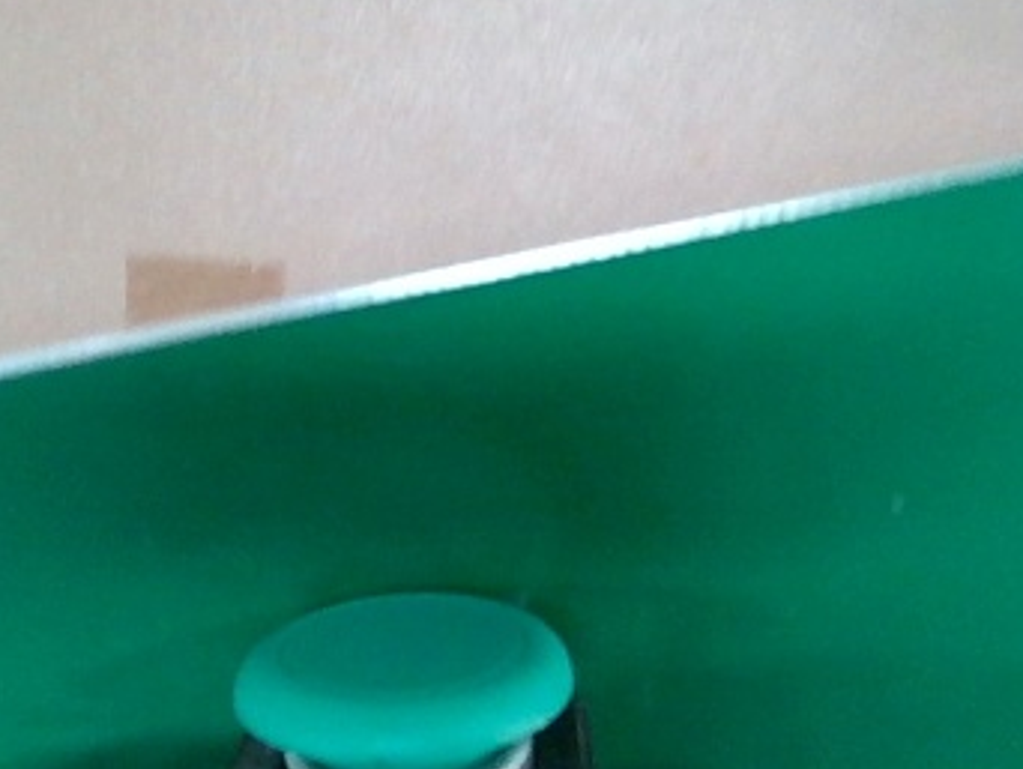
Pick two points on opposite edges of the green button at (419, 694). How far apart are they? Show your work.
Actual span: about 3.9 cm
Edge pixels: (234, 694), (569, 694)
Span in pixels = 569 - 234 = 335 px
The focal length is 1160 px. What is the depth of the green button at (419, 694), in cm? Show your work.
Distance from the camera = focal length * actual span / span in pixels = 1160 * 3.9 / 335 = 13.5 cm
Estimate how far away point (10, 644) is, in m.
0.151
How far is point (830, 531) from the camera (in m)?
0.147
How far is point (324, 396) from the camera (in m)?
0.147
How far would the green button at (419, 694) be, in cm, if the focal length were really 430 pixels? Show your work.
Distance from the camera = focal length * actual span / span in pixels = 430 * 3.9 / 335 = 5.0 cm
